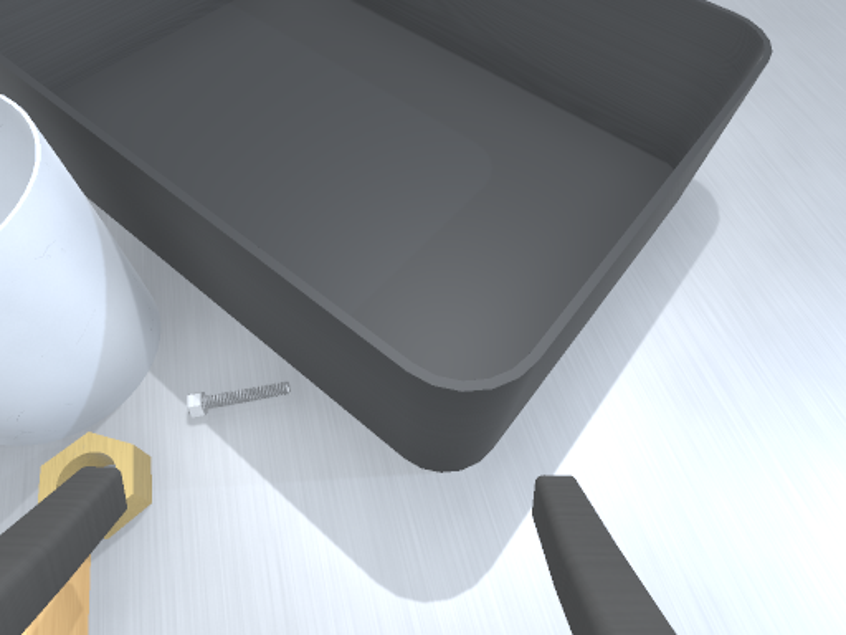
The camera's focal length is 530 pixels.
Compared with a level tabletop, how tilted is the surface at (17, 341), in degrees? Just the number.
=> 89
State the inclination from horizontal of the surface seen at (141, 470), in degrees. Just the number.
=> 89
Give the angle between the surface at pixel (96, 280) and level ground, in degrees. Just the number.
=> 89
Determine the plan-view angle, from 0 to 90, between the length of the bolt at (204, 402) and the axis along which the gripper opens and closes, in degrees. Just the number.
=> 13
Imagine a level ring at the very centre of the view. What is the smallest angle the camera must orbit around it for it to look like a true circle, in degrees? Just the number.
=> 31
